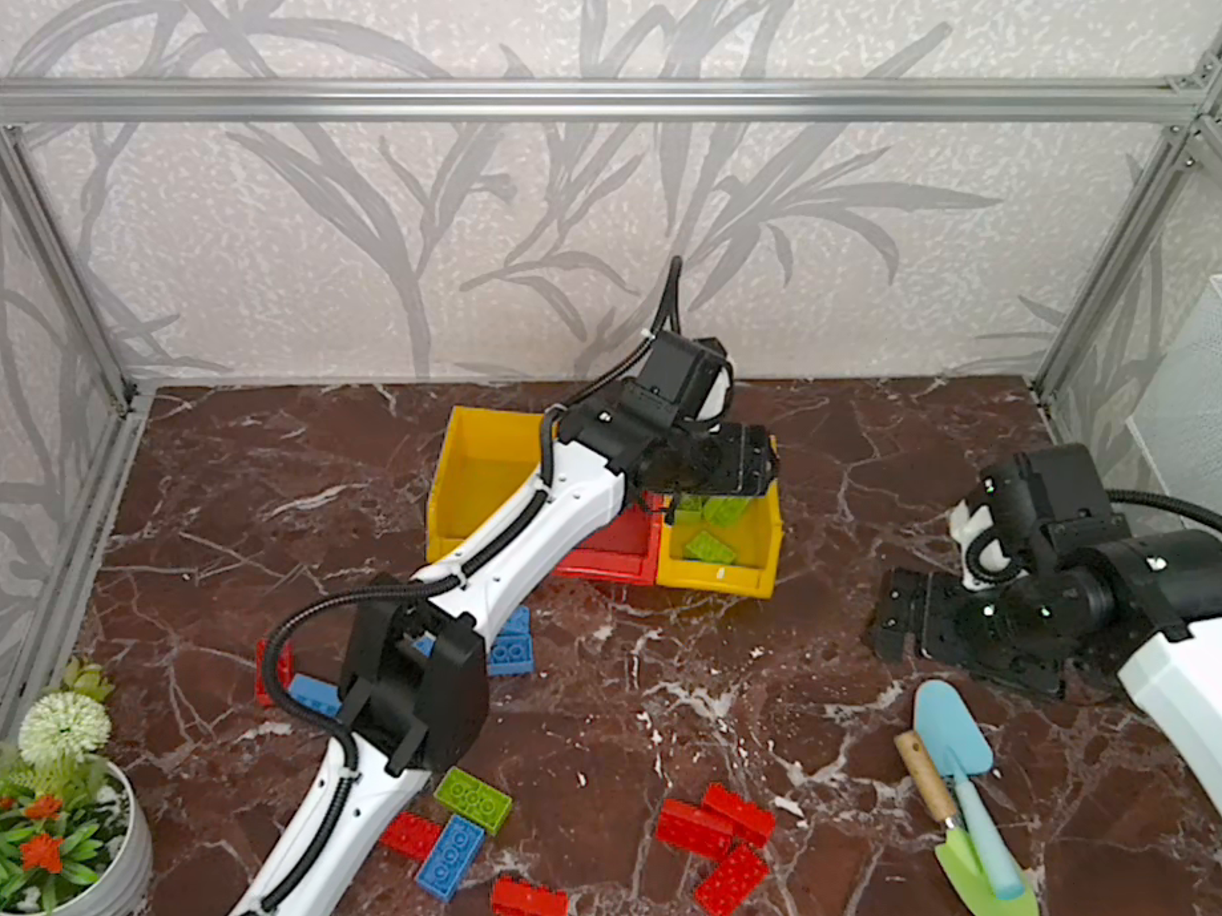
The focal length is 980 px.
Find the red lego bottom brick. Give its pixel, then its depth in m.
(512, 896), 0.814 m
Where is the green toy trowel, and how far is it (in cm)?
(958, 851), 85.9 cm
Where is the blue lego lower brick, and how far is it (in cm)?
(450, 860), 84.5 cm
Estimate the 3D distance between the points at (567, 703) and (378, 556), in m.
0.267
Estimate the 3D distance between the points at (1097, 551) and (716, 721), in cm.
48.2
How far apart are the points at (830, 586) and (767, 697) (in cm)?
15.5
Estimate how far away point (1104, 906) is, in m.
0.840
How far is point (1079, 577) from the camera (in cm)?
53.1
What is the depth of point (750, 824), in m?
0.856
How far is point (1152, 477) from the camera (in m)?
0.890
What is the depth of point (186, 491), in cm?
113.3
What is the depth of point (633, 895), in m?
0.844
